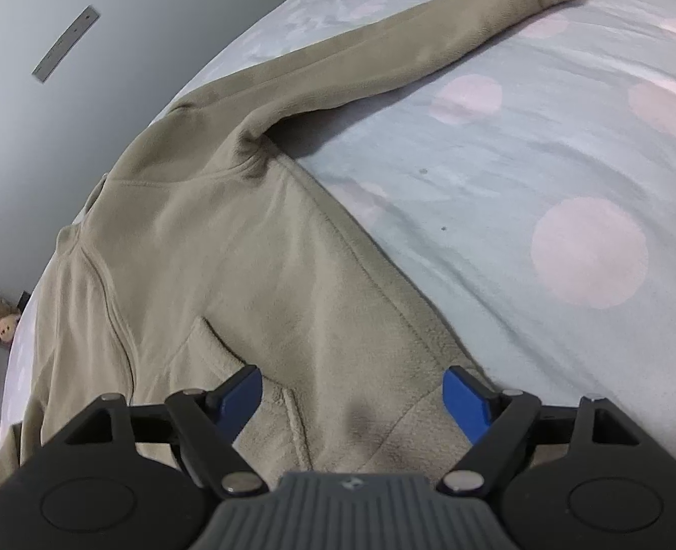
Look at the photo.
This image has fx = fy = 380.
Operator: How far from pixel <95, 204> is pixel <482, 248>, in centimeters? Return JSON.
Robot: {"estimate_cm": 46.0}
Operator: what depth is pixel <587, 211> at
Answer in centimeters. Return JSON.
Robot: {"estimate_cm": 17.9}
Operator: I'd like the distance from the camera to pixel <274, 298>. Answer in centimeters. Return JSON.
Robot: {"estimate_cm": 26.7}
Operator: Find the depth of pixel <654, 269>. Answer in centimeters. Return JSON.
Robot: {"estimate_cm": 14.2}
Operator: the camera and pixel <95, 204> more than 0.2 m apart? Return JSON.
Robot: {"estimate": true}
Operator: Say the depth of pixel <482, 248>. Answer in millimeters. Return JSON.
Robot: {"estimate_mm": 208}
